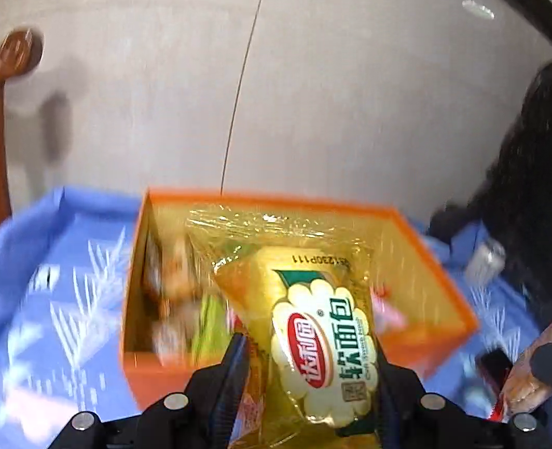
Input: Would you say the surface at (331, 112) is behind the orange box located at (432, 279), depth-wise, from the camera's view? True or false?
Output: true
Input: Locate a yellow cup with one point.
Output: yellow cup not visible
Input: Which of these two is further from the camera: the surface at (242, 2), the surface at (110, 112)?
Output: surface at (110, 112)
